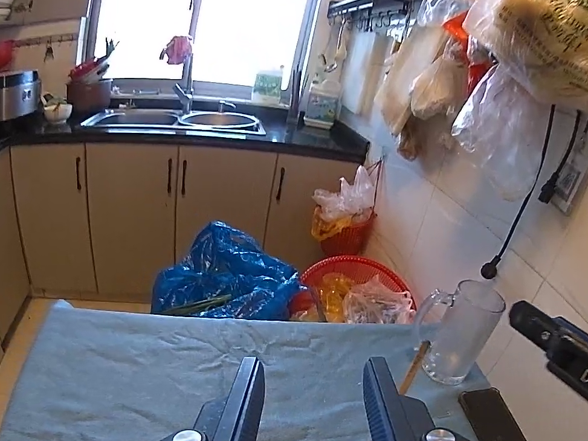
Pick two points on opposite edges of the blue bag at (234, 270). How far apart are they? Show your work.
True size ≈ 29.0 cm
Opposite edges: (172, 266), (298, 276)
Apparent size = √((298 − 172)² + (276 − 266)²) = 126 px
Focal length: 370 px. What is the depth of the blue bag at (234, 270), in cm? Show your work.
Depth = focal length × true size / apparent size = 370 × 29.0 / 126 = 85.2 cm
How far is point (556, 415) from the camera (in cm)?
53.3
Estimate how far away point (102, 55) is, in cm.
134.8
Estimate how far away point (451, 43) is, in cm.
68.5
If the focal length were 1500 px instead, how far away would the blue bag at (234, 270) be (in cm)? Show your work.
Depth = focal length × true size / apparent size = 1500 × 29.0 / 126 = 345.2 cm
